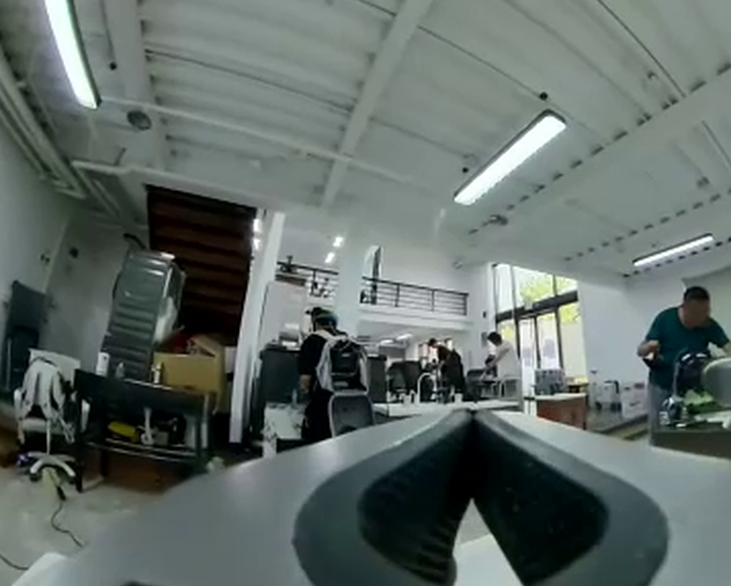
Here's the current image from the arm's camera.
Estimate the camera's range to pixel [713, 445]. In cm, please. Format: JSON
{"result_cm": 74.9}
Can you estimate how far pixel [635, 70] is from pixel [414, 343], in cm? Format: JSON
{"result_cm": 580.5}
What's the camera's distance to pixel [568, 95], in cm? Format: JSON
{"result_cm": 151.2}
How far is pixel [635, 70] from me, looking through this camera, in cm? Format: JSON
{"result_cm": 113.8}
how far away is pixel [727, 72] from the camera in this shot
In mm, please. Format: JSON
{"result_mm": 767}
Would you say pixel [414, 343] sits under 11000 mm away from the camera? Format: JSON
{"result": true}
